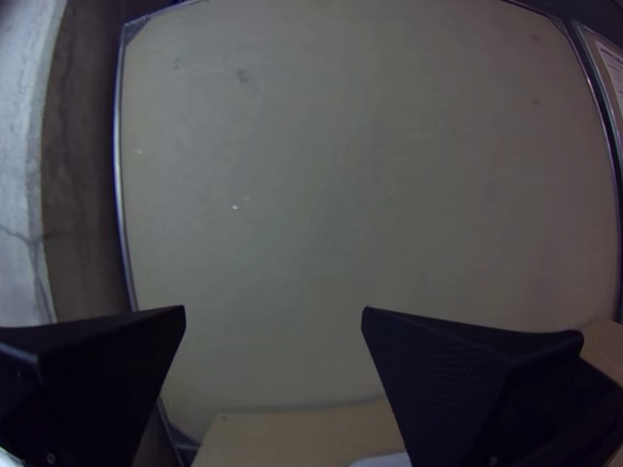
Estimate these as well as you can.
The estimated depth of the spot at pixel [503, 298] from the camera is 0.609 m.
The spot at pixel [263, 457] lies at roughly 0.399 m from the camera.
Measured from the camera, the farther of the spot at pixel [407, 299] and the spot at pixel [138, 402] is the spot at pixel [407, 299].
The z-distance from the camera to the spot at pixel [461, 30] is 0.566 m.
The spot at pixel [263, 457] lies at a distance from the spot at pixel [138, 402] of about 0.476 m.
